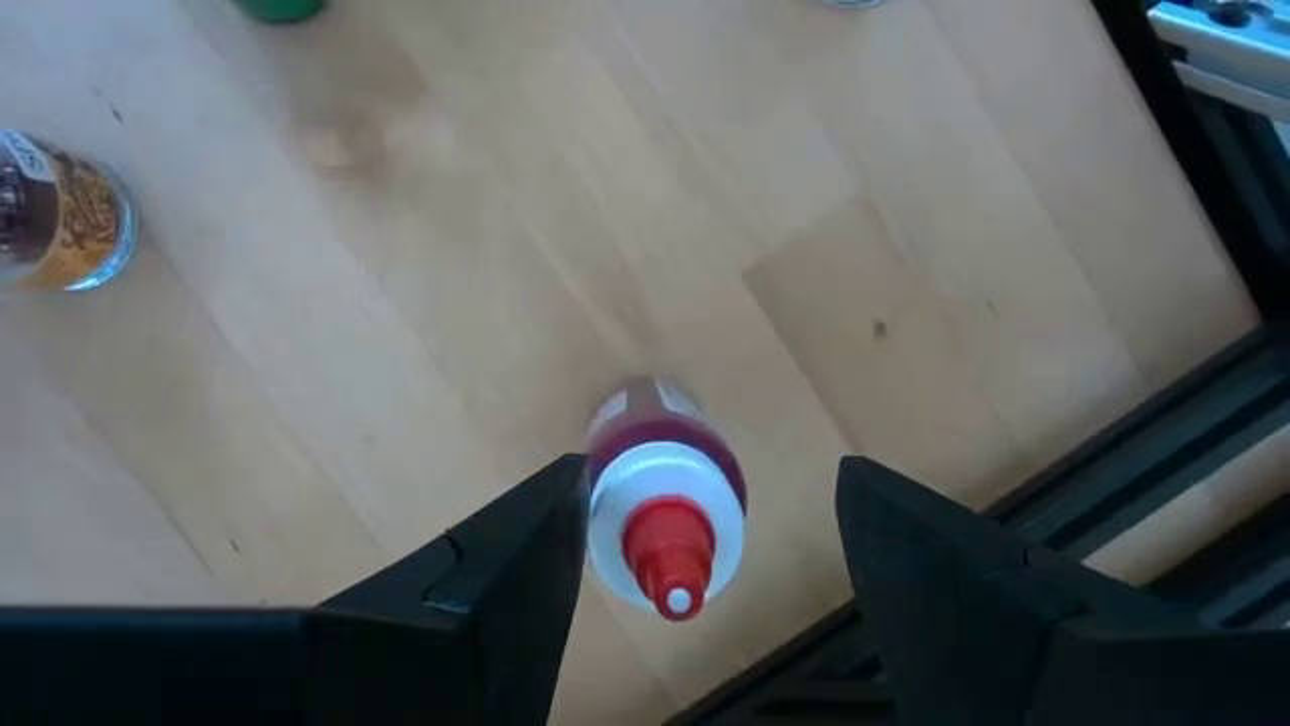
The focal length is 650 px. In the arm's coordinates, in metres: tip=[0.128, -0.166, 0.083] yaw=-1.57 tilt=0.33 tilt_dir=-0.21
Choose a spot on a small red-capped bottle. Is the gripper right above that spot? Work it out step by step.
Small red-capped bottle: at (664, 507)
Where the gripper would land: (711, 483)
Error right in the image ≈ -0.008 m
Error up in the image ≈ -0.003 m
Image right, in the arm's axes = (cos(yaw), sin(yaw)) = (cos(-1.57), sin(-1.57)) = (0.001, -1.000)
Image up, in the arm's axes = (-sin(yaw), cos(yaw)) = (1.000, 0.001)
Move = error right × image right + error up × image up = -0.008 × (0.001, -1.000) + (-0.003) × (1.000, 0.001) = (-0.003, 0.008) m
New position = tip + move = (0.128, -0.166) + (-0.003, 0.008) = (0.125, -0.158) m
Length of the move = √((-0.003)² + 0.008²) = 0.009 m
Lined up (within 0.02 m)? 0.009 < 0.02, so yes
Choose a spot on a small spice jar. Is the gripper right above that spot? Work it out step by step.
Small spice jar: at (51, 208)
Where the gripper would land: (711, 483)
Error right in the image ≈ -0.156 m
Error up in the image ≈ 0.058 m
Image right, in the arm's axes = (cos(yaw), sin(yaw)) = (cos(-1.57), sin(-1.57)) = (0.001, -1.000)
Image up, in the arm's axes = (-sin(yaw), cos(yaw)) = (1.000, 0.001)
Move = error right × image right + error up × image up = -0.156 × (0.001, -1.000) + 0.058 × (1.000, 0.001) = (0.058, 0.156) m
New position = tip + move = (0.128, -0.166) + (0.058, 0.156) = (0.186, -0.010) m
Length of the move = √(0.058² + 0.156²) = 0.166 m
Lined up (within 0.02 m)? 0.166 ≥ 0.02, so no
